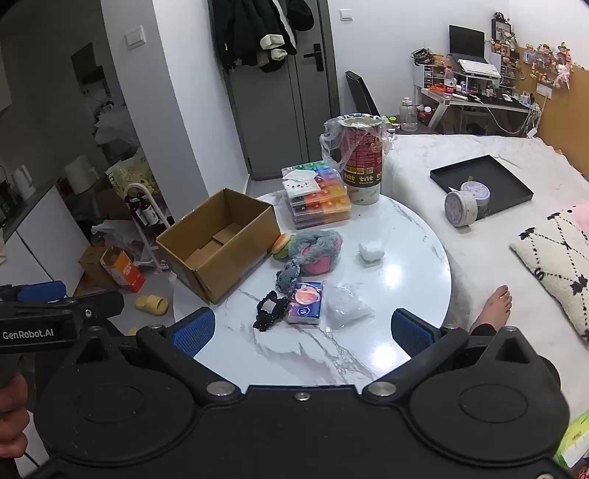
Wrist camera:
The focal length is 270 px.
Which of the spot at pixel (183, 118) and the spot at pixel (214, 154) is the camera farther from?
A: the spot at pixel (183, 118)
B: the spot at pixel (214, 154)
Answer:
B
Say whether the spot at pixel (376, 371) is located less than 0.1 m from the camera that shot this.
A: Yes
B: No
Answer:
B
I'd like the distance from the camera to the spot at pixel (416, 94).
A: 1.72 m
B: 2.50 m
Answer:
A
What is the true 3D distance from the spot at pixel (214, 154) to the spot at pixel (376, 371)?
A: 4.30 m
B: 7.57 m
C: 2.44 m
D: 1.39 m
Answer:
D
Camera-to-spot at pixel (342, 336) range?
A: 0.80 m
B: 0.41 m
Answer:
B
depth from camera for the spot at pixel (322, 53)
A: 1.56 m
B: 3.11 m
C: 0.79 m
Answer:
A
